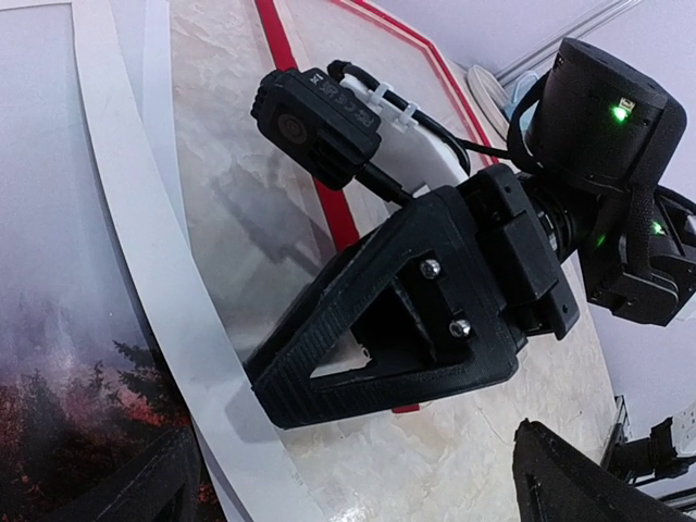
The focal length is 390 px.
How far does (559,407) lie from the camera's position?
370 mm

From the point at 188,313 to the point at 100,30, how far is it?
0.577ft

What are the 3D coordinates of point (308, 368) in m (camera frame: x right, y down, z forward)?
(-0.011, 0.030, 0.105)

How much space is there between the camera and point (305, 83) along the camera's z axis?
0.138m

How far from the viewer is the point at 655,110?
119 mm

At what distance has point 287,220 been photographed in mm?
210

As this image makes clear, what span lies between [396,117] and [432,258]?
0.066 metres

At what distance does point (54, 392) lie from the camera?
99 mm

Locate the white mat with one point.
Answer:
[131, 218]

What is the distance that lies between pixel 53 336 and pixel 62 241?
3.7cm

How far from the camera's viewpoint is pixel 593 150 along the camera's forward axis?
0.143 m

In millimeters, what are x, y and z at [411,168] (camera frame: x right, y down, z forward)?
(26, -39, 156)

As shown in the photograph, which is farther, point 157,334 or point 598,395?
point 598,395

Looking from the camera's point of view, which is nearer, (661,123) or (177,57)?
(661,123)

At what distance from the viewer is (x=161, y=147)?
0.548 ft

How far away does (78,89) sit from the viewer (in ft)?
0.470

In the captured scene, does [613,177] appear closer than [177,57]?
Yes

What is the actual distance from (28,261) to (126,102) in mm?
94
